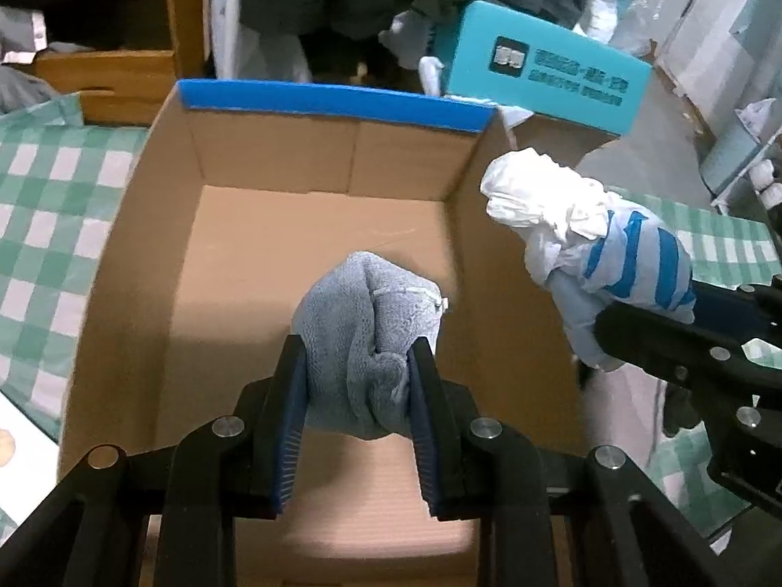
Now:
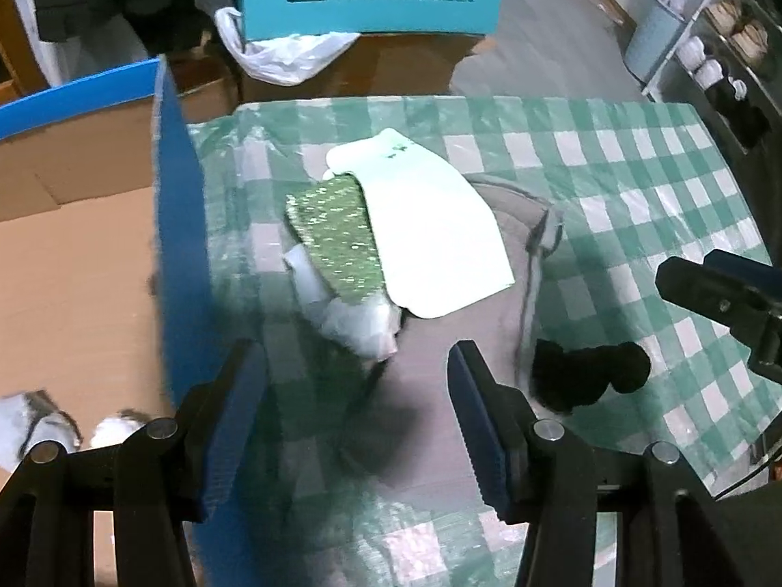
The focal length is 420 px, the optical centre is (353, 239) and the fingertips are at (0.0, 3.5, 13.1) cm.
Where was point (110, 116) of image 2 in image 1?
[426, 134]
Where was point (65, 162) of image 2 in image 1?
[352, 155]
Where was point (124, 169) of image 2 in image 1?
[394, 180]
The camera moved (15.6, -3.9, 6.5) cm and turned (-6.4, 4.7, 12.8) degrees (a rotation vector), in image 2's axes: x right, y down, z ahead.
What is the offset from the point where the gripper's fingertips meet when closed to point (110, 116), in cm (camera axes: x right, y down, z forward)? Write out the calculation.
Same point in image 1: (426, 134)
Lens distortion: too large to triangulate
Depth ≈ 21.7 cm
Right of the camera ≈ -14.8 cm
Down from the camera ≈ -7.5 cm
From the fingertips = (right, down, depth) − fingertips = (-14.8, -7.5, 21.7) − (0.0, 3.5, 13.1) = (-14.8, -11.0, 8.6) cm
Would the fingertips close on that exact spot? no
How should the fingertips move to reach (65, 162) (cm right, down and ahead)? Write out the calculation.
Same point in image 1: (352, 155)
Lens distortion: too large to triangulate
Depth ≈ 23.7 cm
Right of the camera ≈ -19.9 cm
Down from the camera ≈ -5.3 cm
From the fingertips = (right, down, depth) − fingertips = (-19.9, -5.3, 23.7) − (0.0, 3.5, 13.1) = (-19.9, -8.8, 10.6) cm
Would the fingertips close on that exact spot? no
